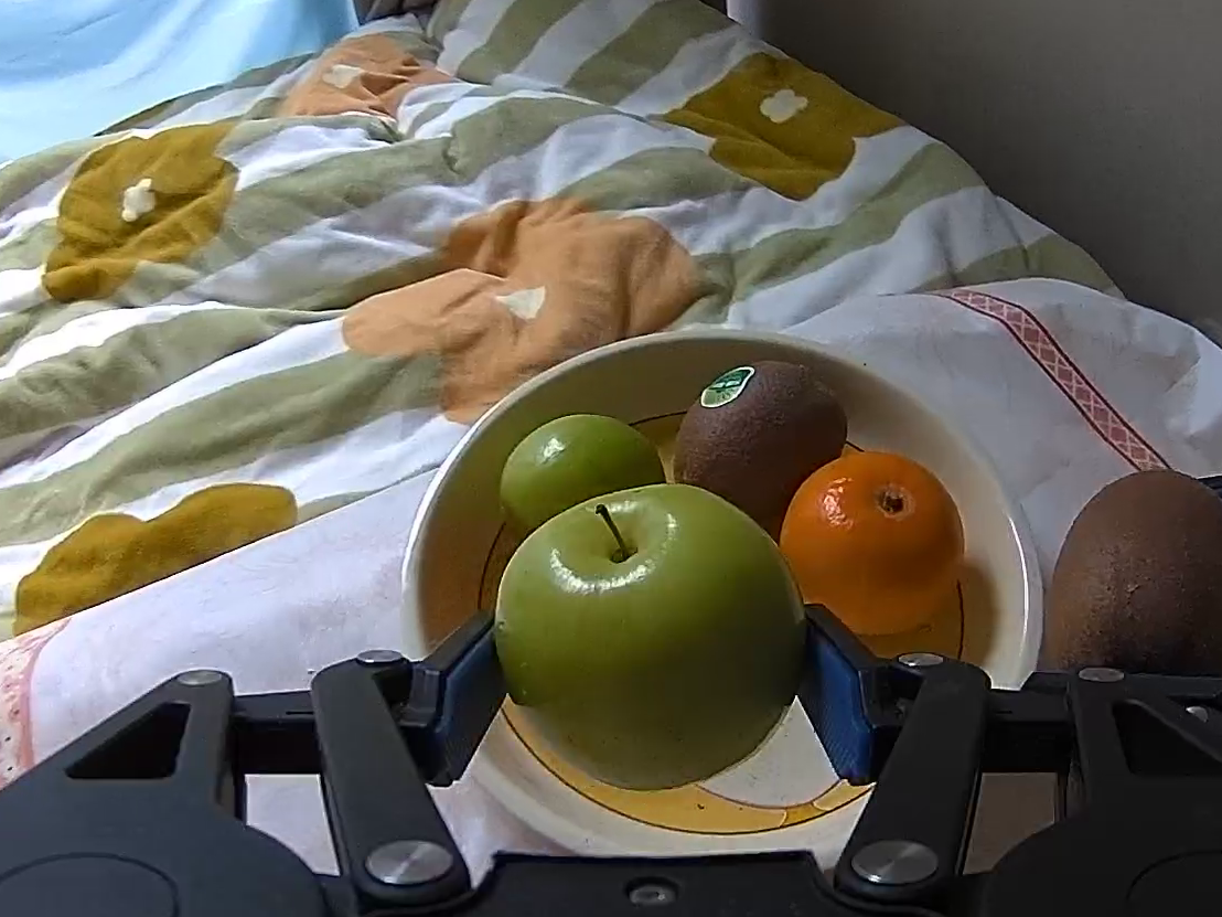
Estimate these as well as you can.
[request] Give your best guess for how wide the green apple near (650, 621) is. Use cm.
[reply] 4.8 cm
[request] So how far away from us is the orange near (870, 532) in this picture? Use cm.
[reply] 23.5 cm from the camera.
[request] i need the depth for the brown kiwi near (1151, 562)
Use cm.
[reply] Maybe 14.5 cm.
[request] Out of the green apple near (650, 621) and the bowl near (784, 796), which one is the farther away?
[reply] The bowl is further.
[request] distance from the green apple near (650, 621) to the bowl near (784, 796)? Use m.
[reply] That's roughly 0.138 m.
